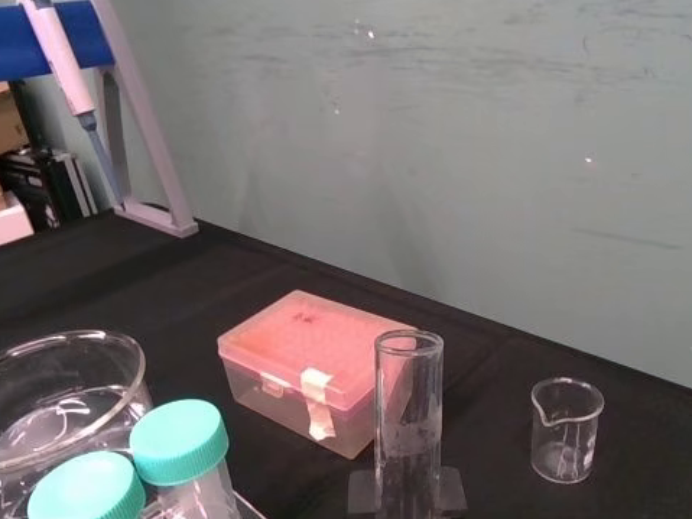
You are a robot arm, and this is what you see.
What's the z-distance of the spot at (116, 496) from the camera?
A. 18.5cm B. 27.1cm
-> A
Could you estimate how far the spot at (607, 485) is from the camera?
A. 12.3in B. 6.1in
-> A
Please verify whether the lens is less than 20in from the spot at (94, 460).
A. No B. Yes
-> B
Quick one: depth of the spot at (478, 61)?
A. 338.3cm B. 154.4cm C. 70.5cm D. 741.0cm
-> C
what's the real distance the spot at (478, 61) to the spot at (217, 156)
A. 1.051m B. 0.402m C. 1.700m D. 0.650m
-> D
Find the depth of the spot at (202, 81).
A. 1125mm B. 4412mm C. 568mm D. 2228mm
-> A
